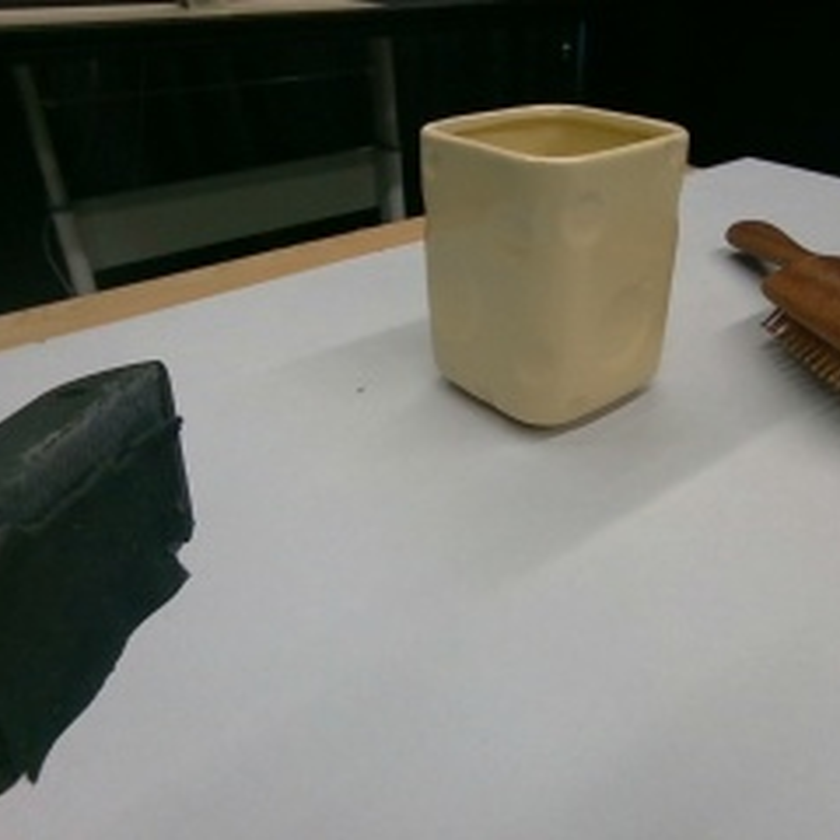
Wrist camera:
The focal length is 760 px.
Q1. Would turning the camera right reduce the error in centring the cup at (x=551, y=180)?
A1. yes

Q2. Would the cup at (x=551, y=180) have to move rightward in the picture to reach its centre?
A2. no

